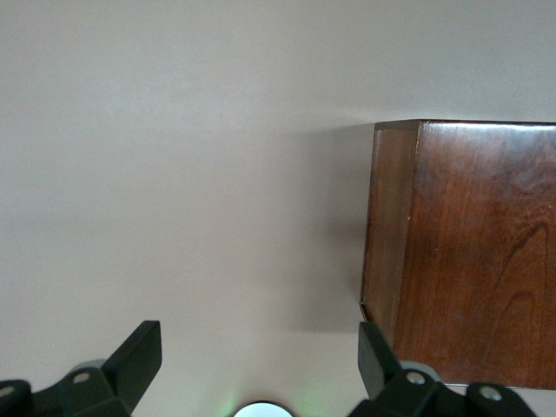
Question: Is it a move to the right to line the TCP up with the block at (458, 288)? Return a boolean.
Answer: True

Question: In the direction the fingers point, how far is the block ahead of the jaws? Give it in centimetres. Just the number.
Answer: 24.9

